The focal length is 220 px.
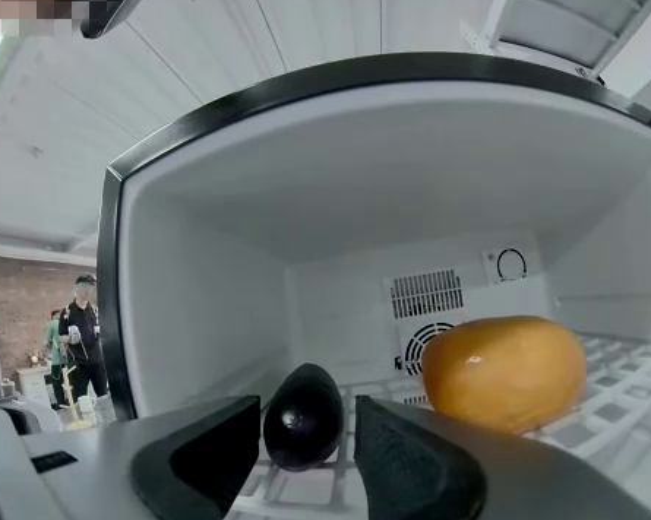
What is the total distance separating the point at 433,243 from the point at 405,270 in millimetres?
49

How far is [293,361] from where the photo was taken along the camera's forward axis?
0.247m

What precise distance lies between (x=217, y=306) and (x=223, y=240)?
4.7cm

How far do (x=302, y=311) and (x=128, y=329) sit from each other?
8.17 inches

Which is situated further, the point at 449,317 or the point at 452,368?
the point at 449,317

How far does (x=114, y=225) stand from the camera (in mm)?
78

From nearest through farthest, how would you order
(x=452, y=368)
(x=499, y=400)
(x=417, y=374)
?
1. (x=499, y=400)
2. (x=452, y=368)
3. (x=417, y=374)

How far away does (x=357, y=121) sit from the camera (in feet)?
0.255

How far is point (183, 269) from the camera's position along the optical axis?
0.349 feet

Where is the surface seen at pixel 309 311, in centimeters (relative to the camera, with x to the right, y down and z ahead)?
(-2.0, 6.4, 26.6)

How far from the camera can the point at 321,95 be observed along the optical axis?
7.3 cm

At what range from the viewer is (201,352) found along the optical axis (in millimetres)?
107

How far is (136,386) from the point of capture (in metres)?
0.065

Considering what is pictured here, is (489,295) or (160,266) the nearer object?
(160,266)

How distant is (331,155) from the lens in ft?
0.307

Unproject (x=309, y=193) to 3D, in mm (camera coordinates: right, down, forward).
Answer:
(-9, -37, 120)

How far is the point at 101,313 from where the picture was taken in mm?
72

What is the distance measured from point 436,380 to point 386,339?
151 mm

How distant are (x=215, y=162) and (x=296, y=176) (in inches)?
1.46

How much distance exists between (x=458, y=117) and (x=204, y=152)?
0.336 ft

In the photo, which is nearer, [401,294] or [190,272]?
[190,272]

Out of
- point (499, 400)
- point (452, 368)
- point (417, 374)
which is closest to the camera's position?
point (499, 400)

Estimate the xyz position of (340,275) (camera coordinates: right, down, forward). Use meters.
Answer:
(0.018, 0.019, 0.268)
